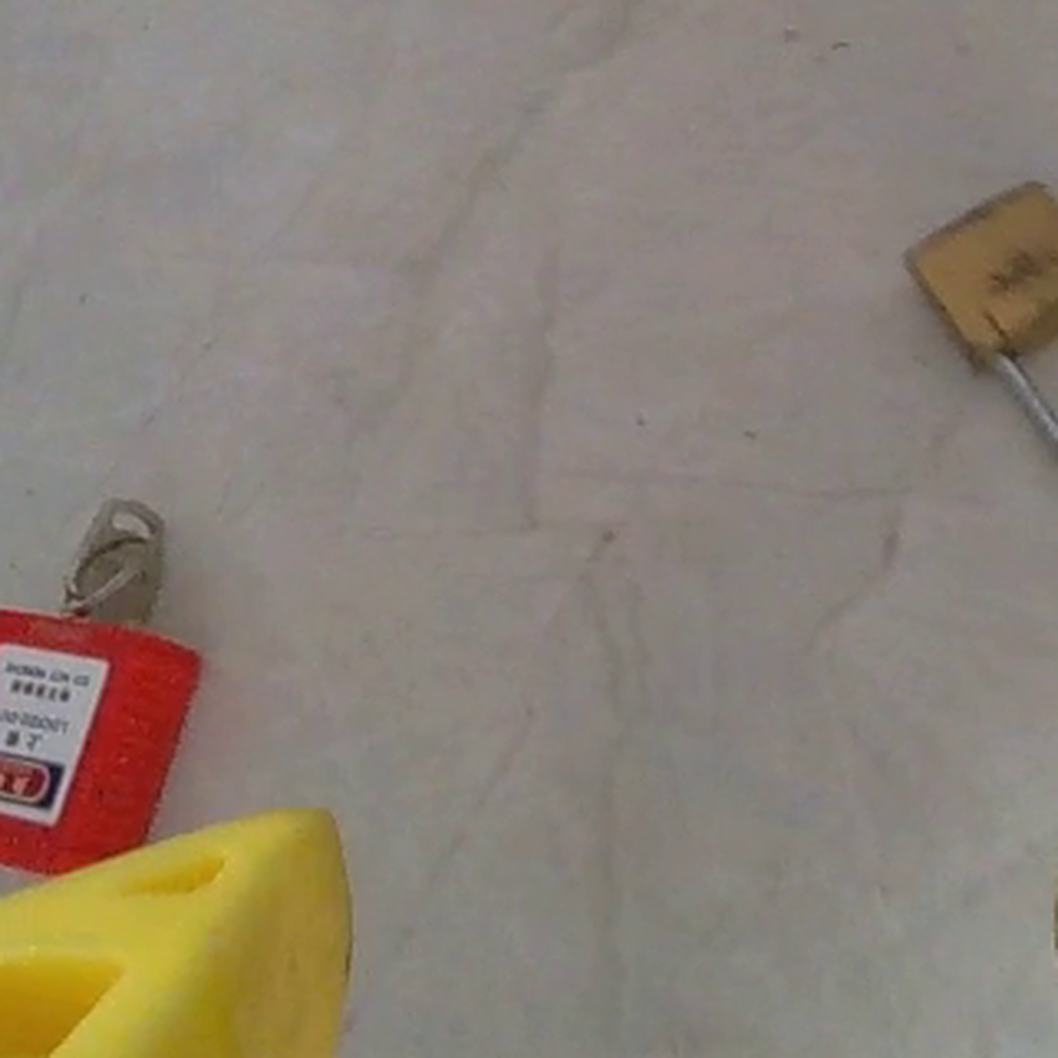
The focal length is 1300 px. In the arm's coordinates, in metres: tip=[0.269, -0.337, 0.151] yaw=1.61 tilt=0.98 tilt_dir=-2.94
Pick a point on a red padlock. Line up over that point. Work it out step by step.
Red padlock: pixel (57, 733)
Spot straight below the gripper: (893, 998)
Gap right in the picture ≈ -0.148 m
Gap up in the picture ≈ 0.047 m
Picture right, in the arm's axes = (cos(yaw), sin(yaw)) = (cos(1.61), sin(1.61)) = (-0.039, 0.999)
Picture up, in the arm's axes = (-sin(yaw), cos(yaw)) = (-0.999, -0.039)
Move = gap right × picture right + gap up × picture up = -0.148 × (-0.039, 0.999) + 0.047 × (-0.999, -0.039) = (-0.041, -0.150) m
Target = tip + move = (0.269, -0.337) + (-0.041, -0.150) = (0.228, -0.487) m
Distance to move = √((-0.041)² + (-0.150)²) = 0.156 m
Lined up to begin with (within 0.02 m)? 0.156 ≥ 0.02, so no
